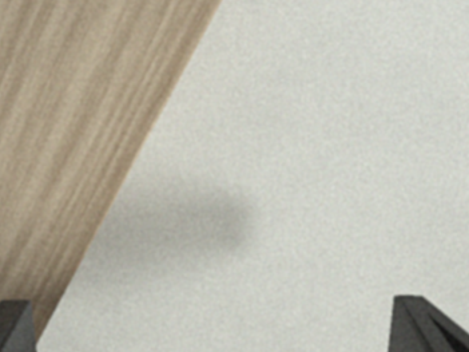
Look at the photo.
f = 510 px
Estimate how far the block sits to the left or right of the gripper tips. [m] left 0.027 m
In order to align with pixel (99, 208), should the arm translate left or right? left
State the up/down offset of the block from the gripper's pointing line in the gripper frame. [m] up 0.035 m
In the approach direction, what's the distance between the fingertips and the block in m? about 0.013 m
